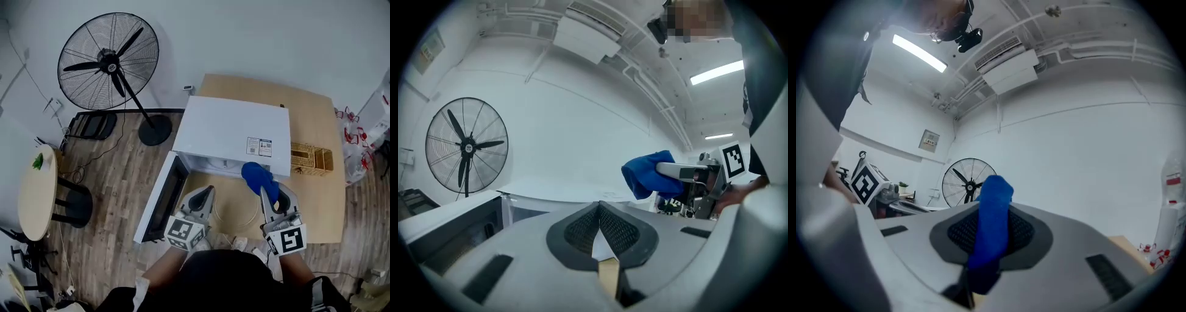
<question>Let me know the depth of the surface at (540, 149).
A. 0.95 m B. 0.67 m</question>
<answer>A.</answer>
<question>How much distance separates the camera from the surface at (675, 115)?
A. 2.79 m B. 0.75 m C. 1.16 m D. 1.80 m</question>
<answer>D.</answer>
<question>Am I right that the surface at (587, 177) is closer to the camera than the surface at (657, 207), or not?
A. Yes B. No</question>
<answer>A.</answer>
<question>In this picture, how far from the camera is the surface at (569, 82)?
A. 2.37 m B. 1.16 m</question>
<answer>B.</answer>
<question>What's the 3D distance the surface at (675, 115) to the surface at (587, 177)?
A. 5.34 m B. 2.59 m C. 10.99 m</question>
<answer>B.</answer>
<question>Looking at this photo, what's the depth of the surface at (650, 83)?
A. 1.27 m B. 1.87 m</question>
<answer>A.</answer>
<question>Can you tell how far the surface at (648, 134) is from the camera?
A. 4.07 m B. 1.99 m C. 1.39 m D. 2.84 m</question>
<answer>B.</answer>
